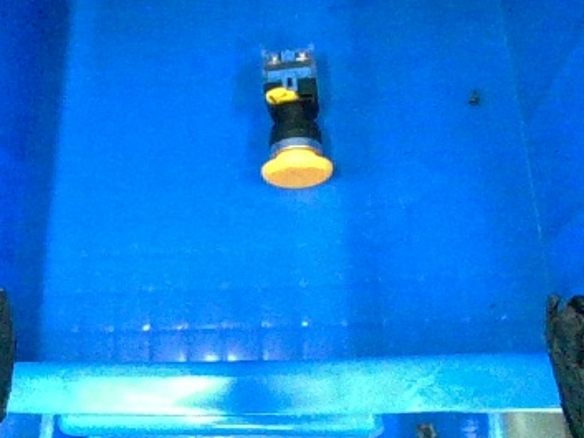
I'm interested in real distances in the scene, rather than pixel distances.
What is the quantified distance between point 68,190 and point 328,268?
0.548 feet

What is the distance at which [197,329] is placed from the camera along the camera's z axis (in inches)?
14.55

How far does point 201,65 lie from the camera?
1.363 ft

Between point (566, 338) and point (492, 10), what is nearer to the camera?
point (566, 338)

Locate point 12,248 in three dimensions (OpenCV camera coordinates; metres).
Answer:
(-0.172, 0.019, 0.392)

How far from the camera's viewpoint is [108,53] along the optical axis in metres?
0.425

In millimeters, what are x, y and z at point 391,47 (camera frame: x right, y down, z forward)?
(60, -105, 403)

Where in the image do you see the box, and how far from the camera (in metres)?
(189, 380), 0.202 metres

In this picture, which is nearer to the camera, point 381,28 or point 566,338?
point 566,338

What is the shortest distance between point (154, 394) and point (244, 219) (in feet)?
0.621

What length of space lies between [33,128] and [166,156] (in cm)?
9.6

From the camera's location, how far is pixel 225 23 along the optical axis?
0.423 metres

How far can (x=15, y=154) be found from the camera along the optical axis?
0.398 meters

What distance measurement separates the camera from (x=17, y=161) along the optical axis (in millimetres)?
399

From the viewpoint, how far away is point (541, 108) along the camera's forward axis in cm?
35.4

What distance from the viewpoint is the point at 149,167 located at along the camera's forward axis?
39.8 cm

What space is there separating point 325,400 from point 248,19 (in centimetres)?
29.3
